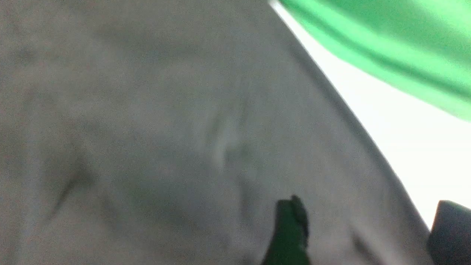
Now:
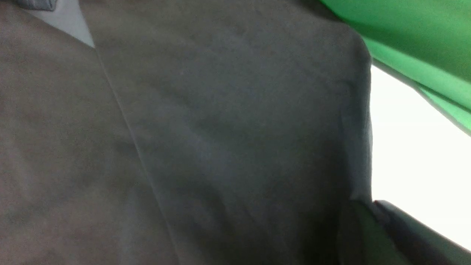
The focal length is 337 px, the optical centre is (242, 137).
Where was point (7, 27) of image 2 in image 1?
out of view
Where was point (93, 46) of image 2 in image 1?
out of view
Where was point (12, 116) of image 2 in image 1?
out of view
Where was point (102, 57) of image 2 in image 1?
out of view
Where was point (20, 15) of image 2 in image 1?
out of view
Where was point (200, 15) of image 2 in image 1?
out of view
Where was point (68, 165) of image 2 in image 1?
out of view
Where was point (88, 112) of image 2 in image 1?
out of view
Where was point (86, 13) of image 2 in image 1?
out of view
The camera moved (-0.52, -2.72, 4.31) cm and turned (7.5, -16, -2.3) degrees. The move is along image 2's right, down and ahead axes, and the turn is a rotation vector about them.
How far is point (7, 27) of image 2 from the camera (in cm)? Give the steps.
Match in image 1: out of view, so can't triangulate
Estimated depth ≈ 25.6 cm
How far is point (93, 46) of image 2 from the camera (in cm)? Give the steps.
Match in image 1: out of view, so can't triangulate
Estimated depth ≈ 24.4 cm
